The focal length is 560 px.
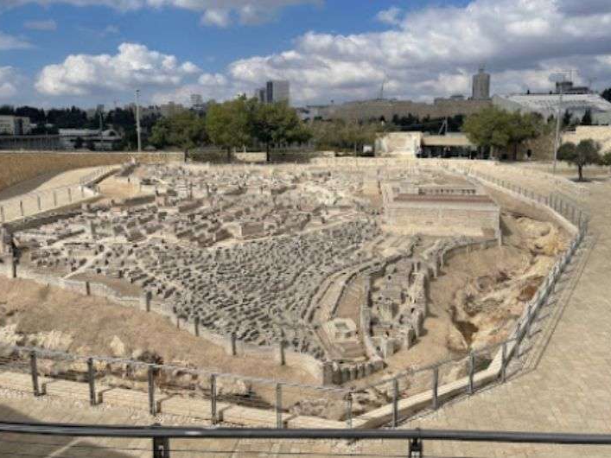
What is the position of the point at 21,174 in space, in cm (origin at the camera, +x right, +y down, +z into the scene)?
(-2136, -413, 4238)

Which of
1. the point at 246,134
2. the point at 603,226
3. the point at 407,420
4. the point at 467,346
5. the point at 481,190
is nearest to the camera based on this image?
the point at 407,420

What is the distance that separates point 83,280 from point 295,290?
747cm

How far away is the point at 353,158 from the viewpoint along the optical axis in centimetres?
5668

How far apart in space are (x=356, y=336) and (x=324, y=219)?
16.7 metres

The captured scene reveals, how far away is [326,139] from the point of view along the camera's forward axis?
70.1m

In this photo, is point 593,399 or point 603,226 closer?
point 593,399

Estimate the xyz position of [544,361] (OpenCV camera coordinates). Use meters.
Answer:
(4.11, 2.28, 9.54)

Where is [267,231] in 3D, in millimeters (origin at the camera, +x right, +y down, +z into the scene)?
(-1905, 107, 28125)

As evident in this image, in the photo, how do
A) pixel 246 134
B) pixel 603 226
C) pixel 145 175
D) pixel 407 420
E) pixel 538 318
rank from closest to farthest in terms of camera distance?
pixel 407 420 → pixel 538 318 → pixel 603 226 → pixel 145 175 → pixel 246 134

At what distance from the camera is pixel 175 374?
13.5 metres

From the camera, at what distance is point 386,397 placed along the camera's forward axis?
11.0m

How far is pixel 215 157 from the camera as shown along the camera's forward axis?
62.4 m

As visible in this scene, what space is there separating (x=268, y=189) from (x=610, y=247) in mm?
25297

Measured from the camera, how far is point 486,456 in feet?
20.9

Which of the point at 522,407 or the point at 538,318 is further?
the point at 538,318

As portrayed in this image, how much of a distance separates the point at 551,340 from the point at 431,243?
45.7 feet

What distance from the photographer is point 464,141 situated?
68.2m

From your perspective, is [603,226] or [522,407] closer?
[522,407]

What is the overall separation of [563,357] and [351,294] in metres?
8.80

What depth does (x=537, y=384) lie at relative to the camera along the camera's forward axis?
8666 mm

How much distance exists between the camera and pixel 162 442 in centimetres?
359

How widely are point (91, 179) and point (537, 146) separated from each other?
146 ft
